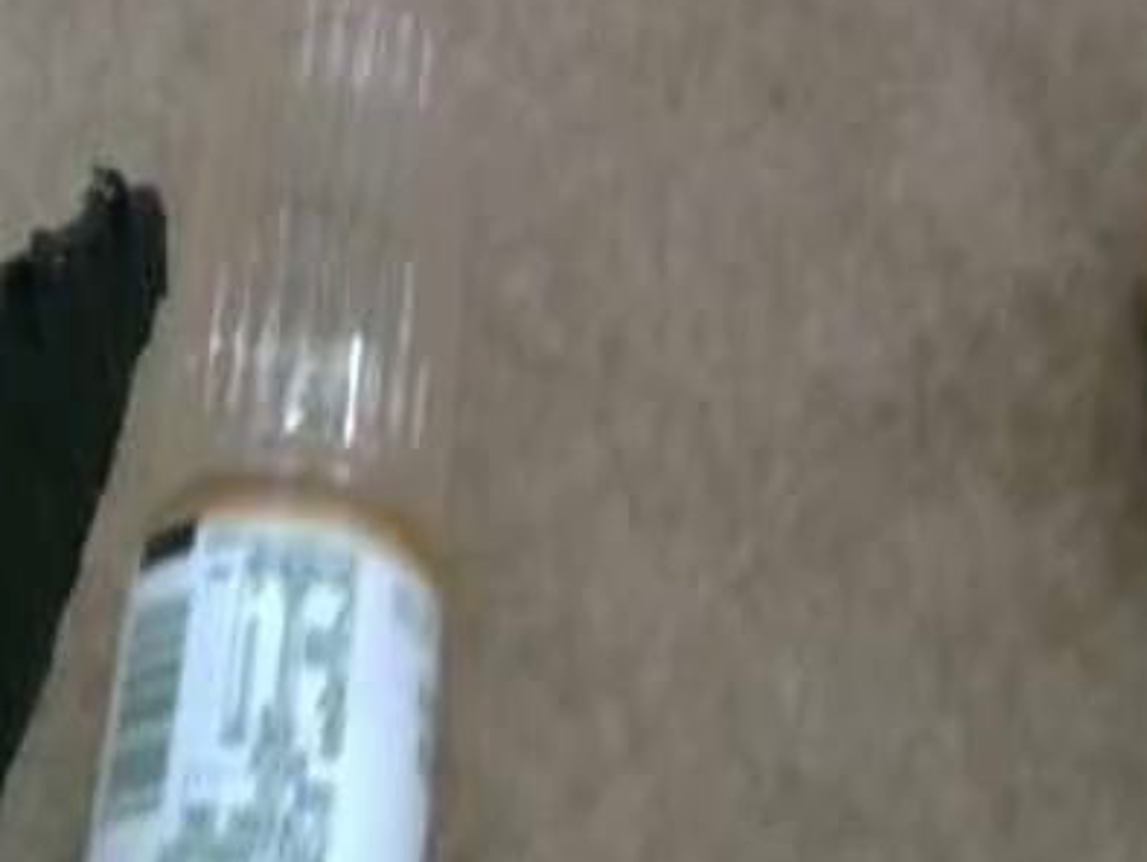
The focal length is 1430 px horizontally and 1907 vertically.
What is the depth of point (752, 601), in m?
0.297
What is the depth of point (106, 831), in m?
0.213
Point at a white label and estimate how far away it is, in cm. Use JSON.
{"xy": [266, 781], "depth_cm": 21.0}
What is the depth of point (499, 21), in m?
0.343
